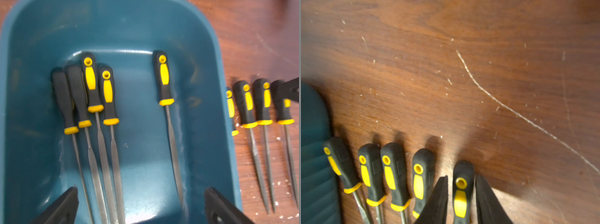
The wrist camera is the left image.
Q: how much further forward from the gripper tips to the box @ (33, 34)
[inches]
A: 2.2
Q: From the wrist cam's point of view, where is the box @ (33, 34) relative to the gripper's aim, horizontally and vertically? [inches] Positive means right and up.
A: [-3.2, 3.6]
